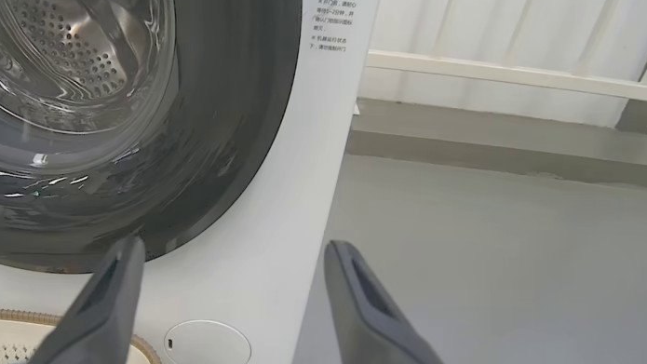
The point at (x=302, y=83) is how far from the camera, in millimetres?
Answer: Maybe 376 millimetres.
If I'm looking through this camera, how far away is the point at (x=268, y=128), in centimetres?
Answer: Roughly 34.0 centimetres from the viewpoint.
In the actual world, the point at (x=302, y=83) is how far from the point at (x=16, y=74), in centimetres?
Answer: Around 27.9 centimetres, point to point.
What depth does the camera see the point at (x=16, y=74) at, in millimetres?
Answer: About 396 millimetres from the camera.
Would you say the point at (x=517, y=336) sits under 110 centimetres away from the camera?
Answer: Yes.
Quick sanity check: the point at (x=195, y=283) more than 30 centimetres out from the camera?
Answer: Yes.
